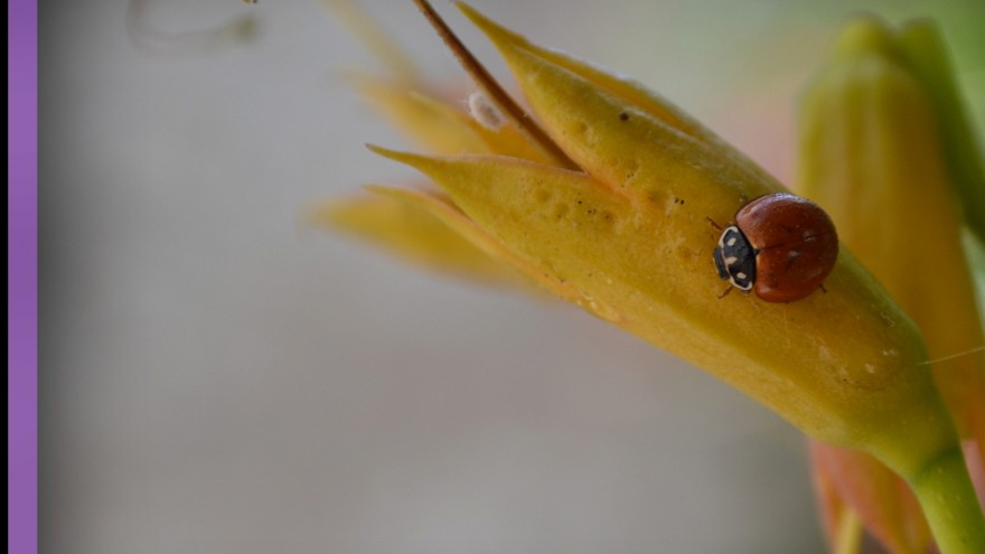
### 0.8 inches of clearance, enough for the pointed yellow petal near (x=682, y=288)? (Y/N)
Y.

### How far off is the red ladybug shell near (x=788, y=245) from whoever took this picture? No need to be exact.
2 inches.

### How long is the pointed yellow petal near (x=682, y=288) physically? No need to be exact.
1 inch.

